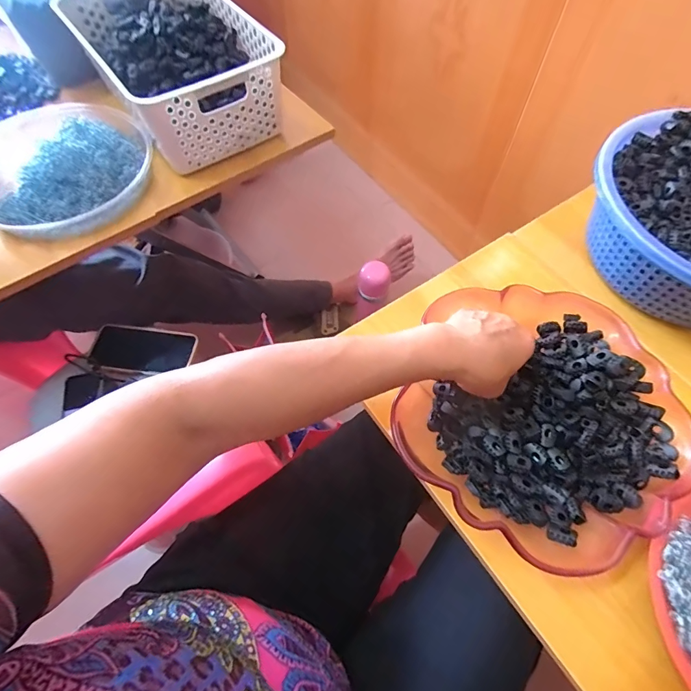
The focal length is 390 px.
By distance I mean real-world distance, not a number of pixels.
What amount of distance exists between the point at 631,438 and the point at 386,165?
3.446ft

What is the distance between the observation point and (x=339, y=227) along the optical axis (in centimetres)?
148.9

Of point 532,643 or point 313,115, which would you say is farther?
point 313,115

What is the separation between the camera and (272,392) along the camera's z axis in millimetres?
267

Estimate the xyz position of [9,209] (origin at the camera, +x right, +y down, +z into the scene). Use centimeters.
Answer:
(-39.8, -16.1, 47.9)

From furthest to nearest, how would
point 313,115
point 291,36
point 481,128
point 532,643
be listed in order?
point 291,36 → point 481,128 → point 313,115 → point 532,643

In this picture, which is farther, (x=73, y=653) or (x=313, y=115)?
(x=313, y=115)

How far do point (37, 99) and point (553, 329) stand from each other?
831 millimetres

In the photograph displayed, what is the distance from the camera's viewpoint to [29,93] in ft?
2.093

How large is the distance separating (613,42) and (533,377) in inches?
21.38

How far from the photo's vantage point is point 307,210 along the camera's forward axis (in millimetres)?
1368

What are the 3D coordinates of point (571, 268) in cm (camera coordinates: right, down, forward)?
(28.5, -9.6, 49.0)

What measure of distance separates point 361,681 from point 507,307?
0.388 metres

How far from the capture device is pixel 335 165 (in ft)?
4.351

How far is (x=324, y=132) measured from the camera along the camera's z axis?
60.4 cm

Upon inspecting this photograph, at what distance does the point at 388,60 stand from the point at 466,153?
0.305m

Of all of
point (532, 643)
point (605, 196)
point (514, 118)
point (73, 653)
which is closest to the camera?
point (73, 653)

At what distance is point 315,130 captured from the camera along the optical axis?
1.963 ft

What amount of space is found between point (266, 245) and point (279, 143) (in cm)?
76.4

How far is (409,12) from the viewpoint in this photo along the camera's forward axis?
859 mm

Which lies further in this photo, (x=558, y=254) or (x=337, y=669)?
(x=558, y=254)

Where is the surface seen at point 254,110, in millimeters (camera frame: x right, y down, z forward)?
(-120, -311, 529)

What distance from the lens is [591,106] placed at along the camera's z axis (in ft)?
2.058
